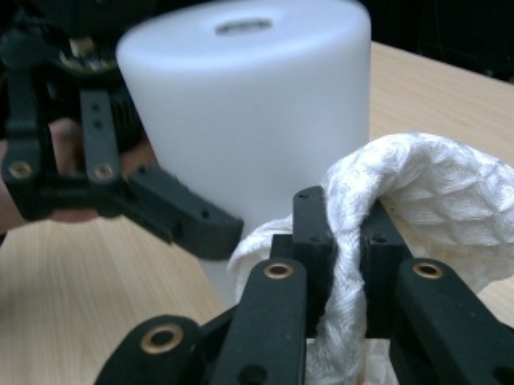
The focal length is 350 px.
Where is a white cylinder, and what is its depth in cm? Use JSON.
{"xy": [246, 69], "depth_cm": 8.9}
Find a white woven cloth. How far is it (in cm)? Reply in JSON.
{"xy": [481, 220], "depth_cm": 10.0}
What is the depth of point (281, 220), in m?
0.10
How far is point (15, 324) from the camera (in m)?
0.27
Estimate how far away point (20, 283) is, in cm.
30.2
